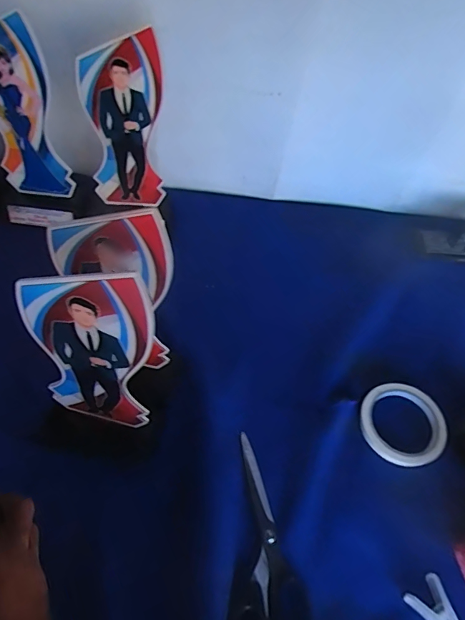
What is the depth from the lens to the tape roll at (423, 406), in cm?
52.2
